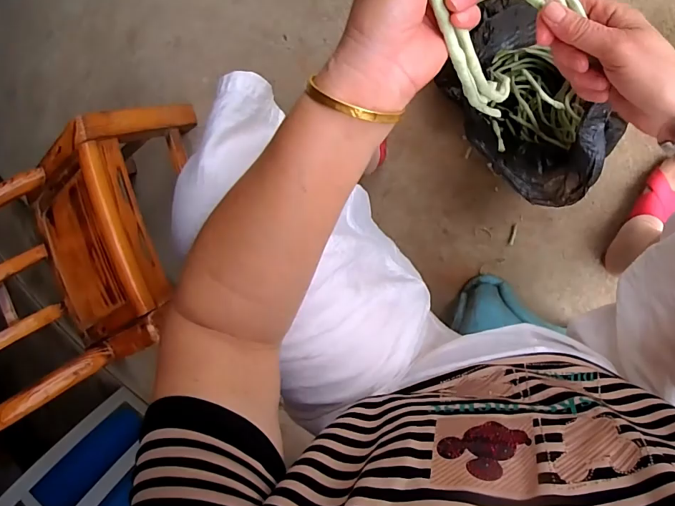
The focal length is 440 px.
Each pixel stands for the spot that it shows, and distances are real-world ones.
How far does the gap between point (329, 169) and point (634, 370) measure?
0.331 meters

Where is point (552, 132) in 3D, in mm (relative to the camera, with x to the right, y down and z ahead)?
(316, -183, 585)

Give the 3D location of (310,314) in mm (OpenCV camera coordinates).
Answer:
(-24, 51, 371)

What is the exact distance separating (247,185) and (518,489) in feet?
0.792

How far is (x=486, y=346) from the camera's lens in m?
0.383

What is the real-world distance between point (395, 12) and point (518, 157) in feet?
1.444

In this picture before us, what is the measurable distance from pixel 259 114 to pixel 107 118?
1.401 feet

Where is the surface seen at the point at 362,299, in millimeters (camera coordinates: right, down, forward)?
(22, 42, 401)

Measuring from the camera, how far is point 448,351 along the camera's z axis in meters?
0.400

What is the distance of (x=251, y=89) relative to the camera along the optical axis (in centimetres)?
36.1

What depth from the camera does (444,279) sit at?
0.776 meters

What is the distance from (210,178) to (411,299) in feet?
0.780

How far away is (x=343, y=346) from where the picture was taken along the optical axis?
390 millimetres

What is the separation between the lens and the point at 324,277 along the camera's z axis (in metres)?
0.374

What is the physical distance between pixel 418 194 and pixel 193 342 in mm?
537

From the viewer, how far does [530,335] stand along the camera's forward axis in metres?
0.380

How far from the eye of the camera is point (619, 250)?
1.943ft

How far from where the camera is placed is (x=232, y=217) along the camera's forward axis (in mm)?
278

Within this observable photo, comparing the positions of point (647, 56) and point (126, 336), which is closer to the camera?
point (647, 56)
